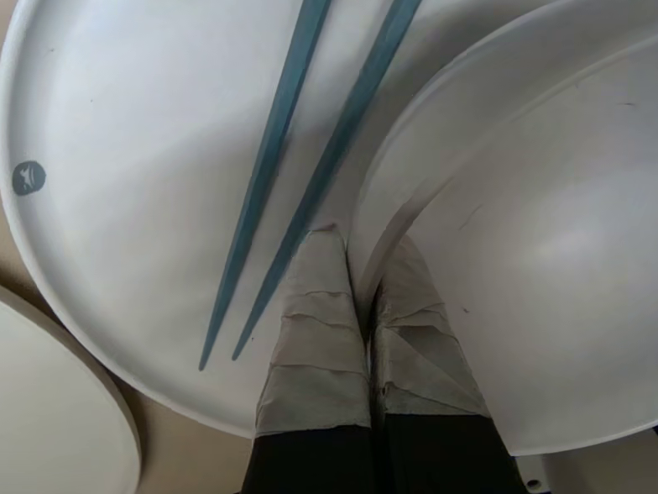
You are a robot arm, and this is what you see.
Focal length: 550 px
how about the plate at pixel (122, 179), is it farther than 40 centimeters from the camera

No

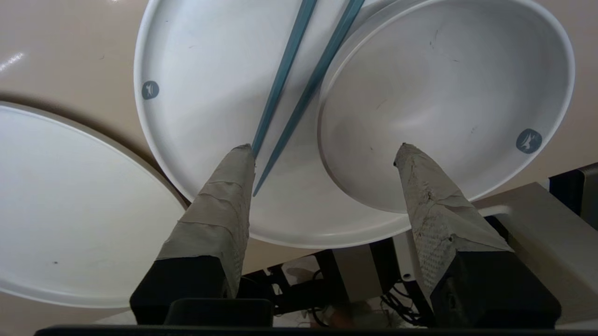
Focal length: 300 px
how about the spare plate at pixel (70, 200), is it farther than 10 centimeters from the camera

Yes

